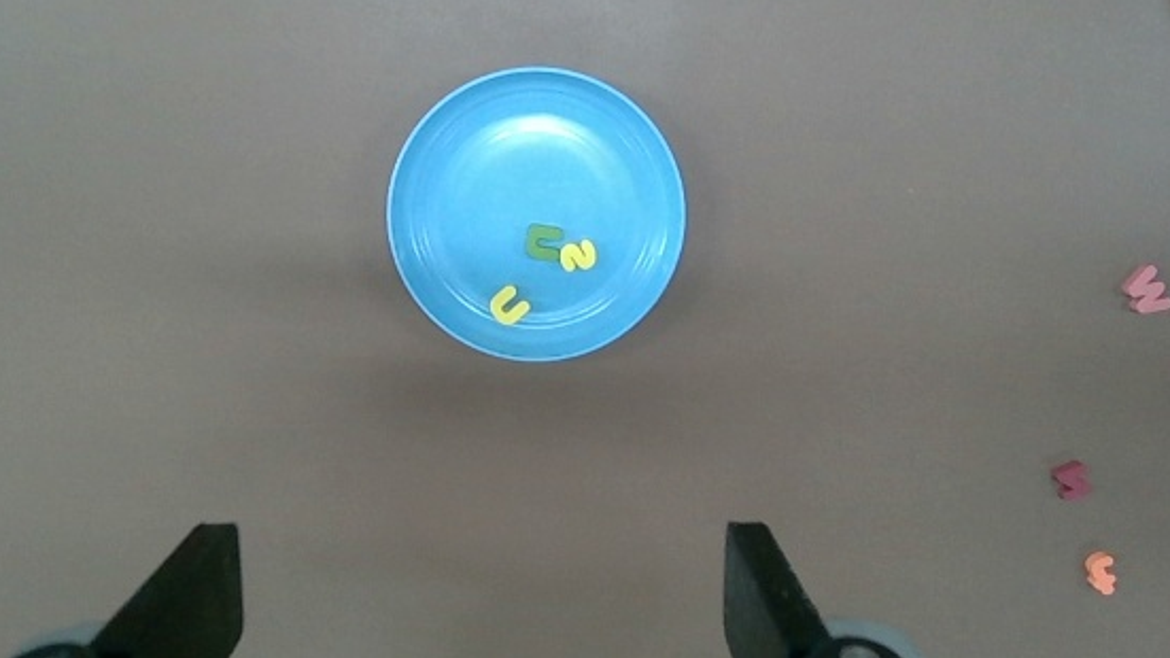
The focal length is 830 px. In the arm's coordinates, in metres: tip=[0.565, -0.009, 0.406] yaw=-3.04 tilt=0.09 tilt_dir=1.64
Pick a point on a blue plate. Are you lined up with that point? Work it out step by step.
Blue plate: pixel (538, 204)
Going straight down, the gripper lands at: (524, 213)
Offset right in the image ≈ 0.010 m
Offset up in the image ≈ 0.006 m
Image right, in the arm's axes = (cos(yaw), sin(yaw)) = (cos(-3.04), sin(-3.04)) = (-0.995, -0.101)
Image up, in the arm's axes = (-sin(yaw), cos(yaw)) = (0.101, -0.995)
Move = offset right × image right + offset up × image up = 0.010 × (-0.995, -0.101) + 0.006 × (0.101, -0.995) = (-0.009, -0.007) m
Target = tip + move = (0.565, -0.009) + (-0.009, -0.007) = (0.556, -0.016) m
Distance to move = √((-0.009)² + (-0.007)²) = 0.011 m
Lined up (within 0.02 m)? 0.011 < 0.02, so yes
